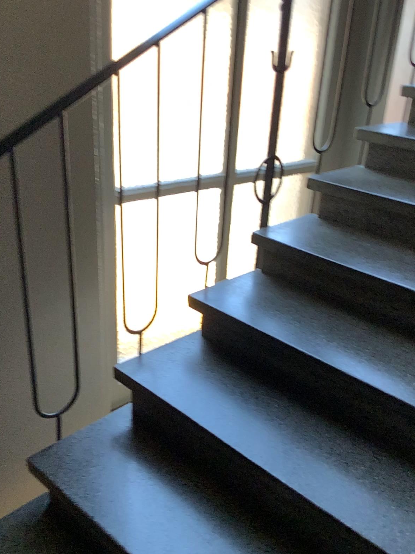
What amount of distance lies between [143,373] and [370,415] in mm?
677

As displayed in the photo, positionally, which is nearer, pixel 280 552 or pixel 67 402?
pixel 280 552

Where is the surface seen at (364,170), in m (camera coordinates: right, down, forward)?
(0.64, -0.43, 2.26)

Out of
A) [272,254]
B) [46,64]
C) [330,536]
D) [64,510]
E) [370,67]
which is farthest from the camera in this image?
[370,67]

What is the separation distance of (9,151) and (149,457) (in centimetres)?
94

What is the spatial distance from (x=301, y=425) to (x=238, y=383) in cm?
25

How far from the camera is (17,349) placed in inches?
72.9

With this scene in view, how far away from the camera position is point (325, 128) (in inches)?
105

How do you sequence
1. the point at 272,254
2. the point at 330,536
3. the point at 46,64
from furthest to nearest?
the point at 272,254 → the point at 46,64 → the point at 330,536

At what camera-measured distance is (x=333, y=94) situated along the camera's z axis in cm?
256

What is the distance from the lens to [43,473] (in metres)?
1.50

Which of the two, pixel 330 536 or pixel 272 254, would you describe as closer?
pixel 330 536

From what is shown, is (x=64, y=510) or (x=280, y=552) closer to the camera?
(x=280, y=552)

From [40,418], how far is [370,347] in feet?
3.92

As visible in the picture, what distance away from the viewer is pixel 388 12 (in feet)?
8.63

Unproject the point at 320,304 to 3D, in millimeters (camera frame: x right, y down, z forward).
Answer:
(373, 92, 1852)

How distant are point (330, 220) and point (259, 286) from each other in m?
0.42

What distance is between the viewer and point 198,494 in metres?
1.47

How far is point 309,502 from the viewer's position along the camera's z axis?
4.25ft

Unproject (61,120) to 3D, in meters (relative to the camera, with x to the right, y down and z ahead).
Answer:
(-0.44, -0.47, 1.69)

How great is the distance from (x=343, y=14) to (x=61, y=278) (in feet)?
5.52

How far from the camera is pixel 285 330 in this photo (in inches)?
65.8

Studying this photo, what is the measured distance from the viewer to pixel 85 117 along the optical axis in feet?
5.75
